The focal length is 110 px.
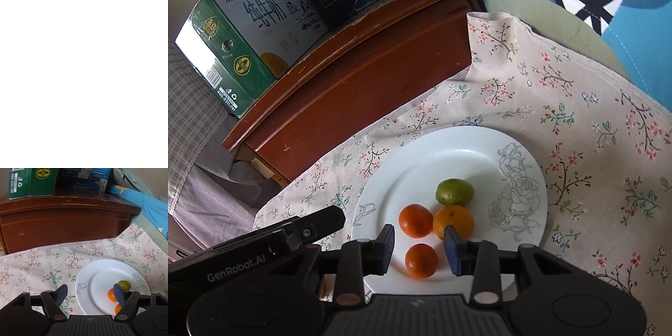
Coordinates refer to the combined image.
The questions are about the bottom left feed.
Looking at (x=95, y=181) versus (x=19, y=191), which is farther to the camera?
(x=95, y=181)

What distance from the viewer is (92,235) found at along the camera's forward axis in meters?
0.365

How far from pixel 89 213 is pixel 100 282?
19.7cm

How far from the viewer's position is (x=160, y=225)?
0.903 ft

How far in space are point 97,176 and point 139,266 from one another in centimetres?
42.4

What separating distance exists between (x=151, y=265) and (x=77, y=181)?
0.475 metres

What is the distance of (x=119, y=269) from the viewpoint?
299 mm

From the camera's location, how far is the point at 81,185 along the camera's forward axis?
437 mm

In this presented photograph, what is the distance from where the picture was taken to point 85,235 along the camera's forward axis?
356 mm

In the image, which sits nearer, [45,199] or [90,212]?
[45,199]

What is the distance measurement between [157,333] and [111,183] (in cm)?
63.2

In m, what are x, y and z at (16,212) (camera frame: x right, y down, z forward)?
(-0.167, -0.101, 0.214)

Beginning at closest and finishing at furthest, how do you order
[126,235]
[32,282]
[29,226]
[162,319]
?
[162,319]
[32,282]
[29,226]
[126,235]

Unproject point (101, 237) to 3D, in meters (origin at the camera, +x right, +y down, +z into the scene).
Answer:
(0.063, -0.055, 0.387)

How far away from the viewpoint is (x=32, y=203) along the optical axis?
8.28 inches

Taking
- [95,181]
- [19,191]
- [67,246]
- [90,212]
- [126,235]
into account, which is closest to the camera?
[19,191]

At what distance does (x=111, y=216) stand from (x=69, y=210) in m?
0.143

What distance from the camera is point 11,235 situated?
24.7cm

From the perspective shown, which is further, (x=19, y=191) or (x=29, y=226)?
(x=29, y=226)

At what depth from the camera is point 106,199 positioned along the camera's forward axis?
27.5 cm

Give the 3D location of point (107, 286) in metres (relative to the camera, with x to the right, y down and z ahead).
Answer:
(0.059, 0.086, 0.253)

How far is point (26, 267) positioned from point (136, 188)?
50.5 cm

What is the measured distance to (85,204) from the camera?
0.858ft
